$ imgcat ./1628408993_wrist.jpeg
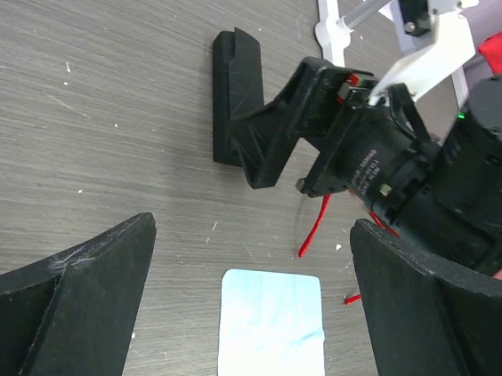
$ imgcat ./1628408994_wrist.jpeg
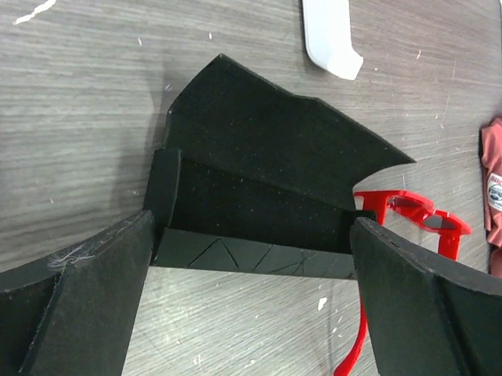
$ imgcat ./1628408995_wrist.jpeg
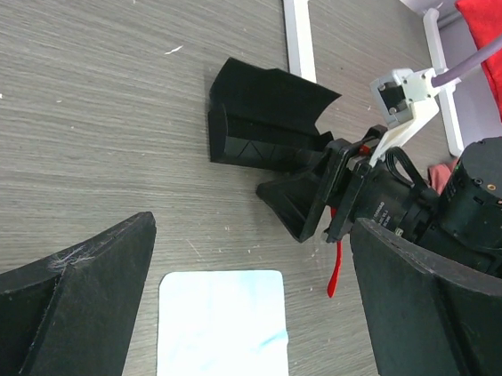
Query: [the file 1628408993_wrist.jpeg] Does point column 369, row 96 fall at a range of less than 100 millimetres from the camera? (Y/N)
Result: N
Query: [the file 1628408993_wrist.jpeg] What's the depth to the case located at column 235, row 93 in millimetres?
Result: around 378 millimetres
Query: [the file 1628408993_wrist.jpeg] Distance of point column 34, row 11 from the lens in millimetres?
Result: around 315 millimetres
